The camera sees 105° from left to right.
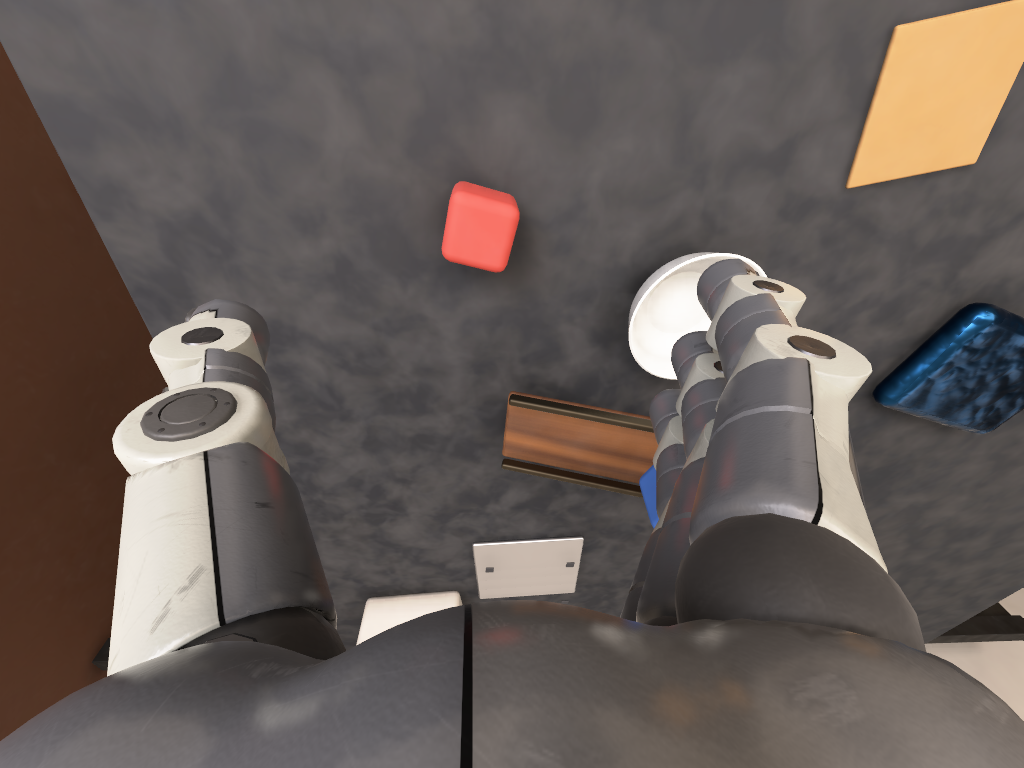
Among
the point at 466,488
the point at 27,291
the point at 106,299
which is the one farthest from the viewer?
the point at 106,299

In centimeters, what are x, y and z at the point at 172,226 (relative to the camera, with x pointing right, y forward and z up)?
(-26.6, 30.7, 12.4)

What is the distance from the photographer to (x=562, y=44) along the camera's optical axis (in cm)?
25.6

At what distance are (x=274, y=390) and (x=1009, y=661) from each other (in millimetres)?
2168

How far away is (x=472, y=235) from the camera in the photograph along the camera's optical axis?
0.276m

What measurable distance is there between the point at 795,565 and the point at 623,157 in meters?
0.323

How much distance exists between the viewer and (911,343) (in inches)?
16.47

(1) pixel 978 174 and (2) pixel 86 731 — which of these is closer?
(2) pixel 86 731

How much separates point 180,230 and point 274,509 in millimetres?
349

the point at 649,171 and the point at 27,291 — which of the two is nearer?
the point at 649,171

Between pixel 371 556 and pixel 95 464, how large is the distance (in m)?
0.756

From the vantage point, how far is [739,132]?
0.292 meters

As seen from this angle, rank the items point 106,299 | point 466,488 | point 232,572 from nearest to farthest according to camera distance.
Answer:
point 232,572 → point 466,488 → point 106,299

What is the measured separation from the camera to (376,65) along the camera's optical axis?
0.257 metres

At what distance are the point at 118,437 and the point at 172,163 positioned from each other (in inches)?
12.13

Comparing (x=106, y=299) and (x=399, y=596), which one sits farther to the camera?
(x=106, y=299)

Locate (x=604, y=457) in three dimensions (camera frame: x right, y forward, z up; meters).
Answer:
(0.097, 0.409, -0.077)

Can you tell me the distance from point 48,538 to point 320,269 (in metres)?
0.957

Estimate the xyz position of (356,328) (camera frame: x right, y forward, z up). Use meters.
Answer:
(-0.147, 0.369, 0.052)

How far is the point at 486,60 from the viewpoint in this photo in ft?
0.849

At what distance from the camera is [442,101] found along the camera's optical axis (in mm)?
270

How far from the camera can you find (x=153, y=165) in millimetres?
283

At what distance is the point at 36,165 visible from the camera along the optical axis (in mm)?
725
